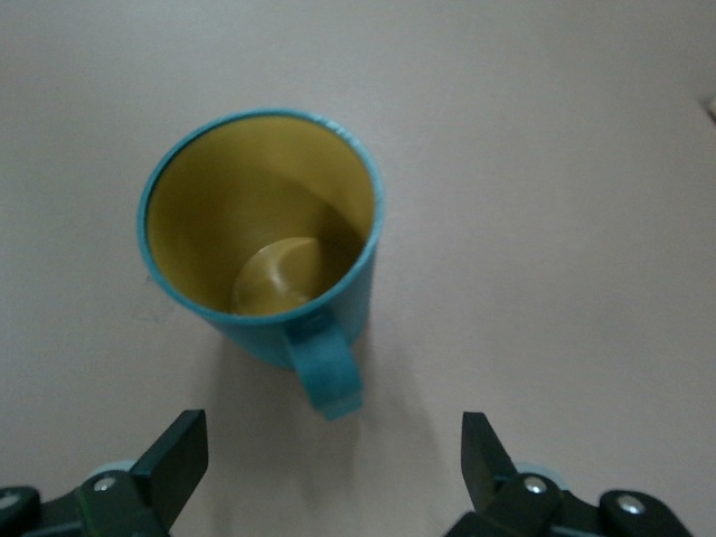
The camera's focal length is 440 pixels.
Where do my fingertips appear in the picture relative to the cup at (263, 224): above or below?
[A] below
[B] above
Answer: A
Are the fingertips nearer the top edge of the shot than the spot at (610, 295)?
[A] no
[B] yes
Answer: A
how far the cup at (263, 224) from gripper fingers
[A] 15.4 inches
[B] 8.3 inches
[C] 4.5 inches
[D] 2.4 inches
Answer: C
